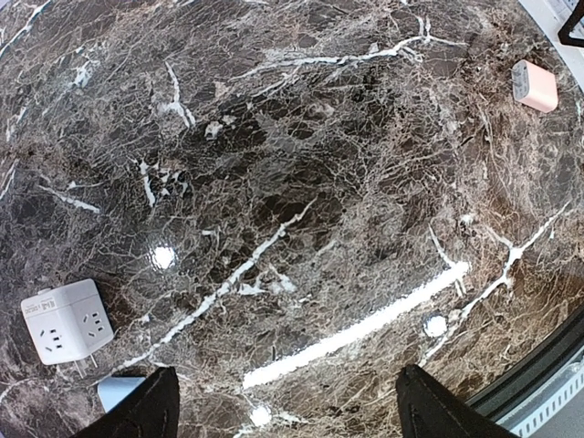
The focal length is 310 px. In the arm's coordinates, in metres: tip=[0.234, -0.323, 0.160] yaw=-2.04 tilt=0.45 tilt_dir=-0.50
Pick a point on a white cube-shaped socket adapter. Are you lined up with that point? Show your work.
White cube-shaped socket adapter: at (67, 323)
Going straight down, the gripper lands at: (288, 295)
Offset right in the image ≈ -0.165 m
Offset up in the image ≈ -0.017 m
Image right, in the arm's axes = (cos(yaw), sin(yaw)) = (cos(-2.04), sin(-2.04)) = (-0.452, -0.892)
Image up, in the arm's axes = (-sin(yaw), cos(yaw)) = (0.892, -0.452)
Move = offset right × image right + offset up × image up = -0.165 × (-0.452, -0.892) + (-0.017) × (0.892, -0.452) = (0.059, 0.155) m
Target = tip + move = (0.234, -0.323) + (0.059, 0.155) = (0.293, -0.168) m
Distance to move = √(0.059² + 0.155²) = 0.166 m
Lined up (within 0.02 m)? 0.166 ≥ 0.02, so no
